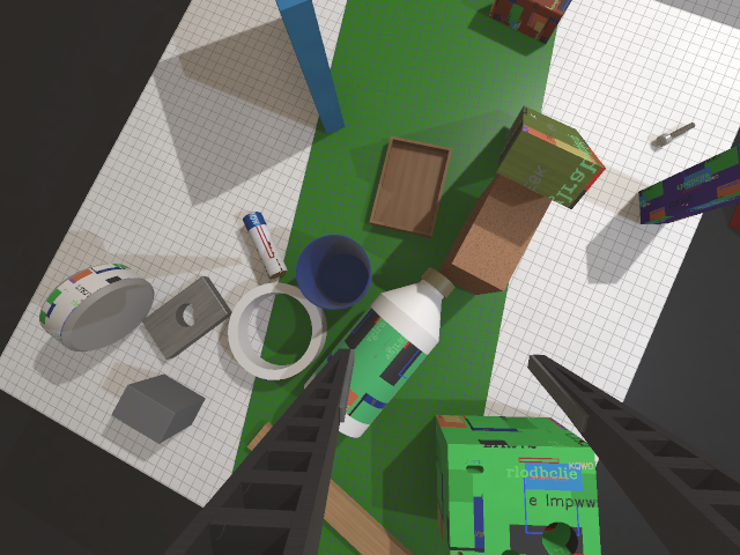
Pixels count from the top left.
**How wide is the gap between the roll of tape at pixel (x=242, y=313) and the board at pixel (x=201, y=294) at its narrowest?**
0.010m

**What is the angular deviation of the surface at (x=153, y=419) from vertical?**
90 degrees

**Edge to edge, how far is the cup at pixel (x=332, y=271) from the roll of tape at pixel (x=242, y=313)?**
0.007m

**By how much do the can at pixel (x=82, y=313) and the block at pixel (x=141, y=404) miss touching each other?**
0.053m

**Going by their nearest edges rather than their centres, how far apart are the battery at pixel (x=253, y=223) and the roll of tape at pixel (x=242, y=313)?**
0.006m

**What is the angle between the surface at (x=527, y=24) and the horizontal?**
90 degrees

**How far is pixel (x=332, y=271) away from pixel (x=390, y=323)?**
0.102m

